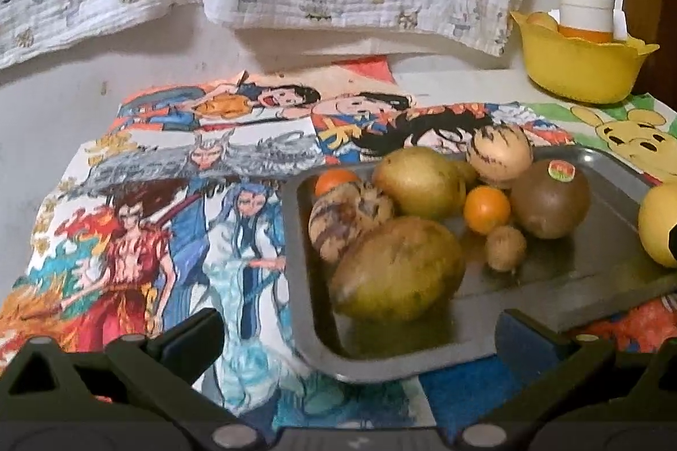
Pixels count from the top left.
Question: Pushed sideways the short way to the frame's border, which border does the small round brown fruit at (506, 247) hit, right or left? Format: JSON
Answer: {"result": "right"}

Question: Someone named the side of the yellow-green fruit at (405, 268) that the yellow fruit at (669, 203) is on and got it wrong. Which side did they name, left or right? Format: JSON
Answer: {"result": "left"}

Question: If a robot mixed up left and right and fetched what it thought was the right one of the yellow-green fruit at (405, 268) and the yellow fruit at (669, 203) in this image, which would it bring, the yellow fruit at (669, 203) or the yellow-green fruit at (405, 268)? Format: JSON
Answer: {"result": "the yellow-green fruit"}

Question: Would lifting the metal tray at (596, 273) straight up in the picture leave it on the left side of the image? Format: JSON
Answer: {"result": "no"}

